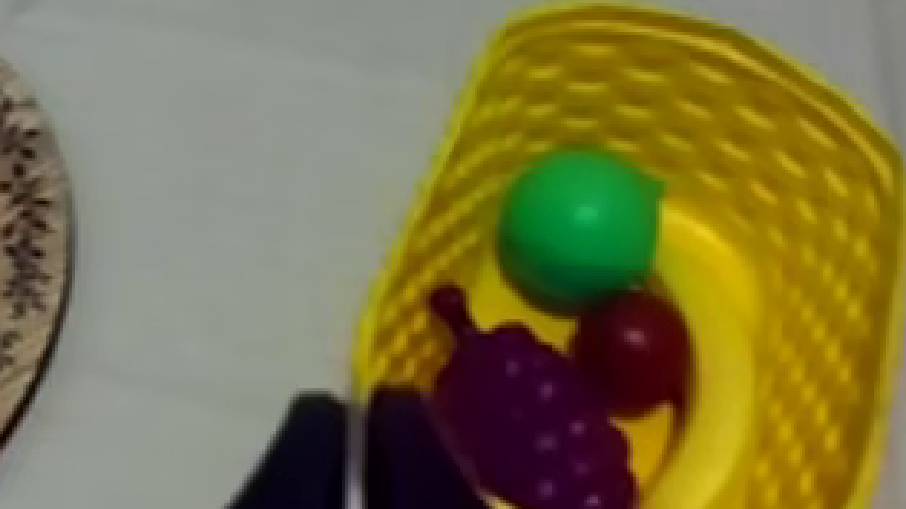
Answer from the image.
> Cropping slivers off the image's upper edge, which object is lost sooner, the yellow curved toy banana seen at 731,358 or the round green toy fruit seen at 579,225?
the round green toy fruit
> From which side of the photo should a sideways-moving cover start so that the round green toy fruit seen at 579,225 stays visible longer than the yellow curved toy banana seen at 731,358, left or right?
right
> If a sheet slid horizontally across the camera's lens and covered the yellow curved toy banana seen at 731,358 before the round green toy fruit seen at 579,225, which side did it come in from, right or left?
right
